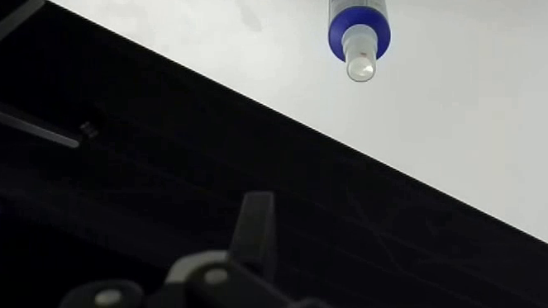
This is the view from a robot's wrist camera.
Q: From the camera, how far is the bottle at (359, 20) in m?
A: 0.46
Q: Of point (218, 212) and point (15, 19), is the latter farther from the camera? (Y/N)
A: N
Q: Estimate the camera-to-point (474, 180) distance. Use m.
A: 0.73
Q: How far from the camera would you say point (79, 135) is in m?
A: 1.55
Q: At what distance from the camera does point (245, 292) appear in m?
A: 0.11
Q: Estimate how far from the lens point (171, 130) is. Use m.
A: 1.59
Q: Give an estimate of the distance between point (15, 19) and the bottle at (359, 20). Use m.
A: 1.14
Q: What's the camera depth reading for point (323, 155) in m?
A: 1.61
